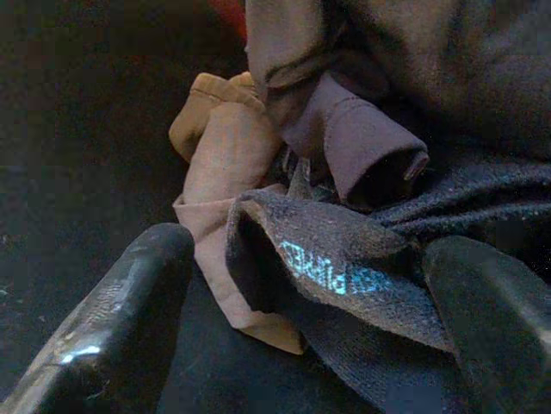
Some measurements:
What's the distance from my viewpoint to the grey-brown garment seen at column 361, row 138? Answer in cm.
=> 11.4
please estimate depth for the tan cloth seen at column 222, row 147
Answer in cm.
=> 21.6
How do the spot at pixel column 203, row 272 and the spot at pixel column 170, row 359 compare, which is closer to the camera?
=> spot at pixel column 170, row 359
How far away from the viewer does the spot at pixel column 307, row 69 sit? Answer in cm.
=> 14.3
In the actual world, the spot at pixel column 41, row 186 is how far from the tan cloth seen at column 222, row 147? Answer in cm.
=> 9.8
